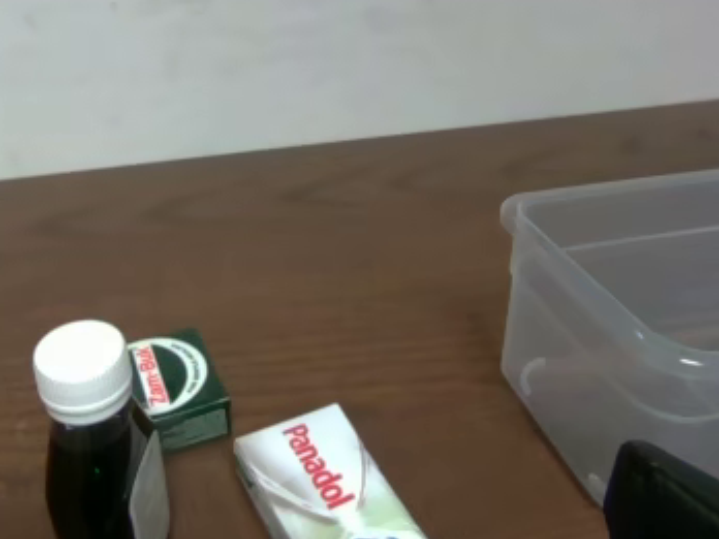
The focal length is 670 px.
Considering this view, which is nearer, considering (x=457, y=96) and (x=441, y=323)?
(x=441, y=323)

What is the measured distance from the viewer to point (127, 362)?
209mm

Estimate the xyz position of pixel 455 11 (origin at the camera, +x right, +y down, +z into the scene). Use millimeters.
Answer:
(86, -235, 616)

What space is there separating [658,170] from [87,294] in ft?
1.59

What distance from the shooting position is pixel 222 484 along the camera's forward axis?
0.30 meters

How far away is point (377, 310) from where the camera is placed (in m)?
0.42

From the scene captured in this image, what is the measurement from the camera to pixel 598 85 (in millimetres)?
710

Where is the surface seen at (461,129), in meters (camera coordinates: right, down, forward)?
(0.100, -0.141, 0.684)

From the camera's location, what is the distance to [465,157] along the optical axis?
624mm

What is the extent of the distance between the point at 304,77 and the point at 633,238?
35.5 cm

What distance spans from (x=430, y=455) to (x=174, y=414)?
0.12m

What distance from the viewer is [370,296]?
433 mm

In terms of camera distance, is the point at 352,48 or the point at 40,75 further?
the point at 352,48

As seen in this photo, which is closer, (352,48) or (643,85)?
(352,48)

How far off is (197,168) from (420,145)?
0.21 metres

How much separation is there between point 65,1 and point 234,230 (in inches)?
9.09

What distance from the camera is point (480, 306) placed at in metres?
0.43

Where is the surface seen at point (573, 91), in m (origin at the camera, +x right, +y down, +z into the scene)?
(0.214, -0.181, 0.705)

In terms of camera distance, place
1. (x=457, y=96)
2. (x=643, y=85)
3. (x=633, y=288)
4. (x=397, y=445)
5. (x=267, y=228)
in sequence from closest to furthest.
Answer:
(x=397, y=445), (x=633, y=288), (x=267, y=228), (x=457, y=96), (x=643, y=85)

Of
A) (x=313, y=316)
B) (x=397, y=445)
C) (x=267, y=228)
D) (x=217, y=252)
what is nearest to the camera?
(x=397, y=445)

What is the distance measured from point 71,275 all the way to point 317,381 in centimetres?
19.4

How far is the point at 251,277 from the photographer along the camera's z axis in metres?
0.44

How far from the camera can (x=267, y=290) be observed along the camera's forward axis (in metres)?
0.43
